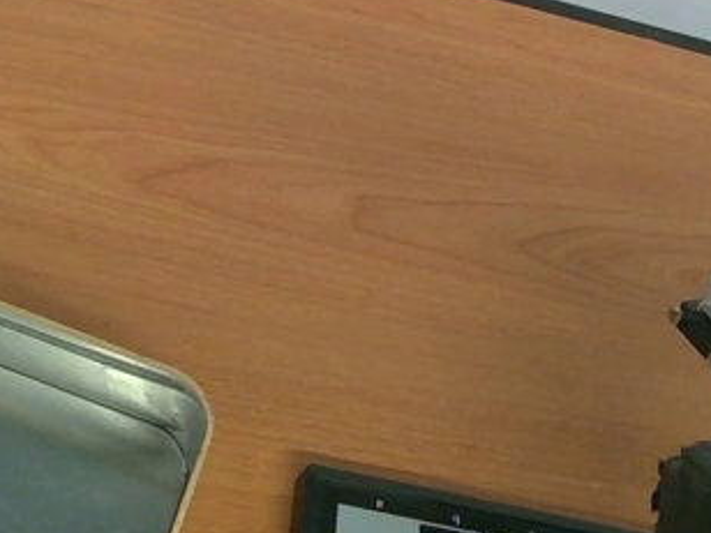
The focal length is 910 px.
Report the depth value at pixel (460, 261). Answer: Roughly 46.0 centimetres from the viewpoint.
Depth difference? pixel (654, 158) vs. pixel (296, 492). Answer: That's about 18.5 centimetres.
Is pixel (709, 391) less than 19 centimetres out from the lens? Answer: nope
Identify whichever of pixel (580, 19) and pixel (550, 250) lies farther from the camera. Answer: Probably pixel (580, 19).
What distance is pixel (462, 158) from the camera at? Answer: Estimated at 49.9 centimetres.
